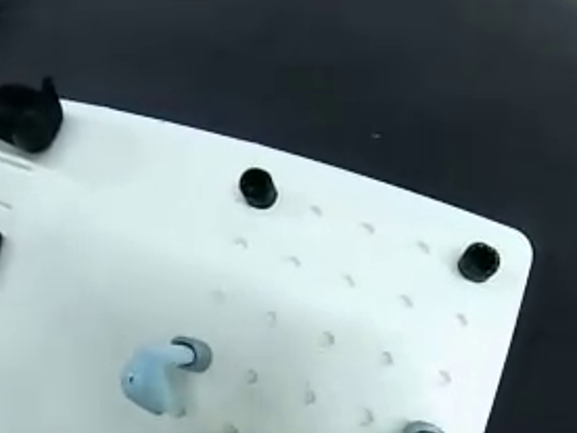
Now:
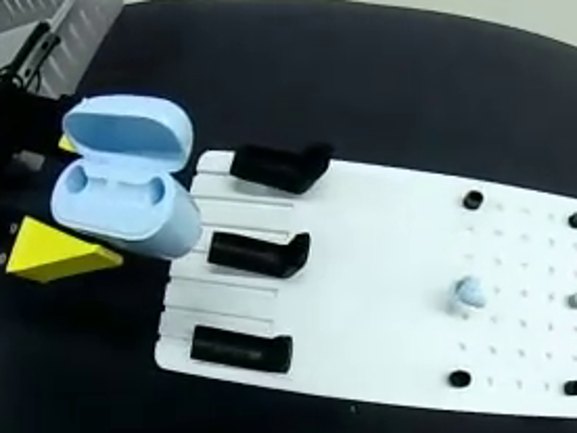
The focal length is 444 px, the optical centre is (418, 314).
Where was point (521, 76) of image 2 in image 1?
[462, 6]
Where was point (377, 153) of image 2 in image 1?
[159, 99]
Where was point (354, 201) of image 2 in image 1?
[90, 172]
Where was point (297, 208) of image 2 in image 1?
[35, 173]
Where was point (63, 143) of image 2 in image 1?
moved
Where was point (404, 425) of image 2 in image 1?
out of view
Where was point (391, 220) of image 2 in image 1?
[122, 210]
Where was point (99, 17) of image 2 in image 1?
out of view
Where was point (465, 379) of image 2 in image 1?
out of view
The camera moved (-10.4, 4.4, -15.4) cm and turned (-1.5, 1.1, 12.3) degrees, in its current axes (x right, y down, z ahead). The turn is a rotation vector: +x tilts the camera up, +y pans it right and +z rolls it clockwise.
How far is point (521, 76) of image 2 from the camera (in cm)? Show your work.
Same point in image 1: (462, 6)
Lens distortion: too large to triangulate
Estimated depth ≈ 33.2 cm
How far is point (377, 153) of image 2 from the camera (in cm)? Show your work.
Same point in image 1: (159, 99)
Lens distortion: too large to triangulate
Estimated depth ≈ 30.1 cm
